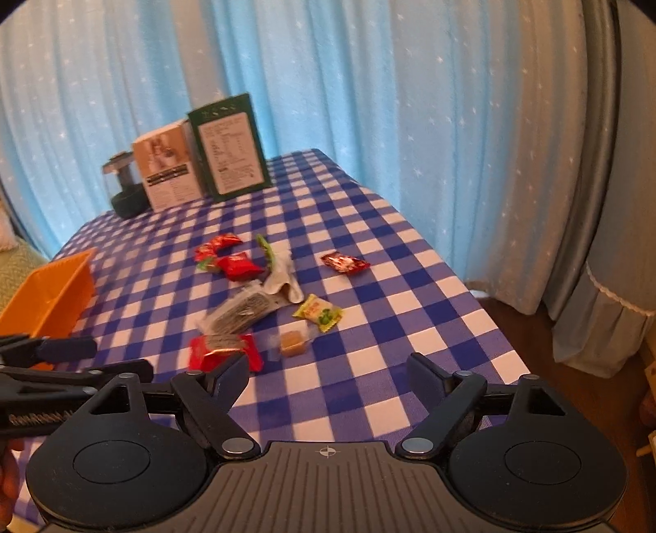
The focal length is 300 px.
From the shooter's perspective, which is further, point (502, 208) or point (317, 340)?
point (502, 208)

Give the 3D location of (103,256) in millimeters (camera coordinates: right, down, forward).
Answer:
(-458, -57, 506)

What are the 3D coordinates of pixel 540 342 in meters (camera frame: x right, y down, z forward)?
(0.893, 0.247, 1.041)

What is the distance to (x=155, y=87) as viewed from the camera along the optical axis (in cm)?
69.8

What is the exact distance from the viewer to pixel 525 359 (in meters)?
1.013

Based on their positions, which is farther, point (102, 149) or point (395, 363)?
point (102, 149)

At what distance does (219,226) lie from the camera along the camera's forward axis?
0.495 metres

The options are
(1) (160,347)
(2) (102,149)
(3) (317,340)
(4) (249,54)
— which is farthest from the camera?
(2) (102,149)

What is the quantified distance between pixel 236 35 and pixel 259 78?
163mm

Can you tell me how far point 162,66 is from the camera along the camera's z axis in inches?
26.91

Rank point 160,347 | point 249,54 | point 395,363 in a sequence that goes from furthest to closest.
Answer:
point 249,54
point 160,347
point 395,363

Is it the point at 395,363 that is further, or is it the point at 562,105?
the point at 562,105

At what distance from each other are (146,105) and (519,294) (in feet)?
5.152

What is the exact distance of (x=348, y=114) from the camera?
79.8cm

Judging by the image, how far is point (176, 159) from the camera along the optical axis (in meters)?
0.577

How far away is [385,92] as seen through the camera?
721 millimetres

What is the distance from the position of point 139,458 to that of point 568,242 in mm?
1282

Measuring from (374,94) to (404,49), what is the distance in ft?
0.533

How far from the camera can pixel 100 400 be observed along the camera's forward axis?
0.064 metres

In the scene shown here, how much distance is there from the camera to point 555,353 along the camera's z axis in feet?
3.196

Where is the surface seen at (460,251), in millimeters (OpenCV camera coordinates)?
(493, -120, 1060)

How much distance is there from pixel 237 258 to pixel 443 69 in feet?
2.460

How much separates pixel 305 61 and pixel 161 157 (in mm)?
441
